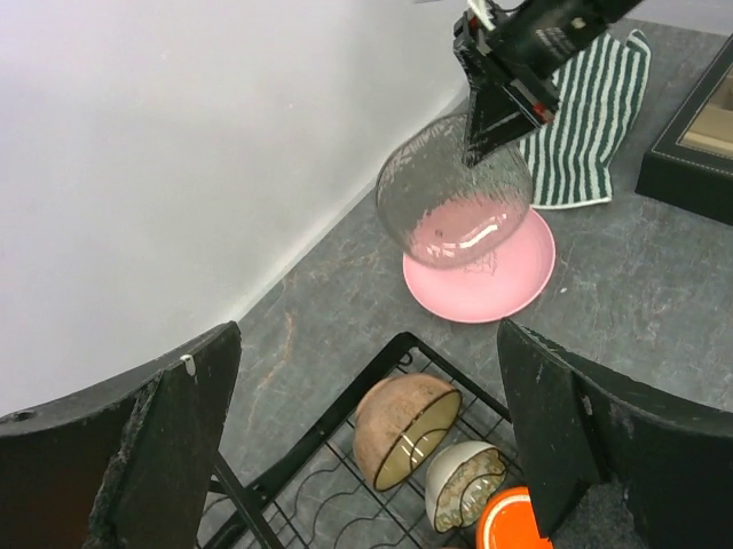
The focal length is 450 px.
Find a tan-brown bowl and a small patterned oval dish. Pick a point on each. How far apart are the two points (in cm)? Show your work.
Tan-brown bowl: pixel (406, 414), depth ≈ 40.6 cm
Small patterned oval dish: pixel (466, 471), depth ≈ 42.3 cm
Difference across the image ≈ 8.4 cm
Depth difference = 42.3 − 40.6 = 1.7 cm
Distance = √(difference across the image² + depth difference²) = √(8.4² + 1.7²) = 8.6 cm
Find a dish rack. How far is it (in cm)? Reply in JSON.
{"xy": [314, 502], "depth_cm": 51.3}
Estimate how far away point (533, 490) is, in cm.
11.7
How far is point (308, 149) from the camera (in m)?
0.667
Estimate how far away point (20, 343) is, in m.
0.525
